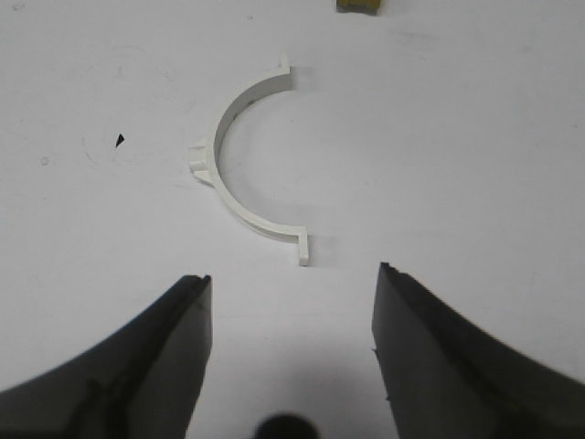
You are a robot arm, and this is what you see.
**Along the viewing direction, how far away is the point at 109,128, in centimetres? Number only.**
31.8

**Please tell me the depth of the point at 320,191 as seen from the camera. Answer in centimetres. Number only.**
30.3

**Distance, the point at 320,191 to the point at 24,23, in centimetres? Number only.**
26.6

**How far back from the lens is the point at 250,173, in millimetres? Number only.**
307

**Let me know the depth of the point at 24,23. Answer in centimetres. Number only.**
34.9

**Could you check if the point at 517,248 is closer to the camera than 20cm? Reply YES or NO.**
NO

